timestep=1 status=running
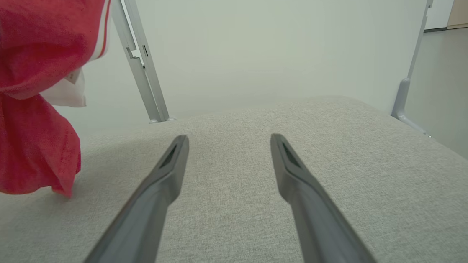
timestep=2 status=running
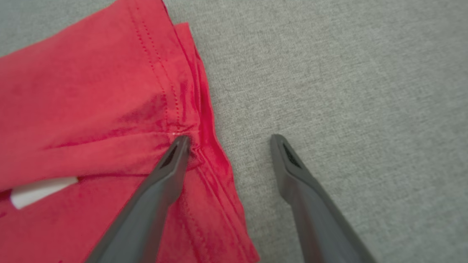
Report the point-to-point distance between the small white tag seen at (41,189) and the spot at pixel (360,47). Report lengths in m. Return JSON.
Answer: {"estimate_m": 0.182}
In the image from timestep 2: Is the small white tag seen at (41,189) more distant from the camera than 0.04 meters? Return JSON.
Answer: {"estimate": true}
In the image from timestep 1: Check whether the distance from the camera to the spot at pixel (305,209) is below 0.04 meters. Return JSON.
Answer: {"estimate": false}
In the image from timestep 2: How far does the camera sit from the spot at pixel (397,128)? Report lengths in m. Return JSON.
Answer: {"estimate_m": 0.101}
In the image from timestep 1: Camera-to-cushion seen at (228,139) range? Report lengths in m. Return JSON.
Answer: {"estimate_m": 0.351}
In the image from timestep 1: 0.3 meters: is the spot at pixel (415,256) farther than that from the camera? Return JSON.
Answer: {"estimate": false}
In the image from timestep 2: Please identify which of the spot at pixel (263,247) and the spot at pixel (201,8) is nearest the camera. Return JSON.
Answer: {"estimate": "spot at pixel (263,247)"}
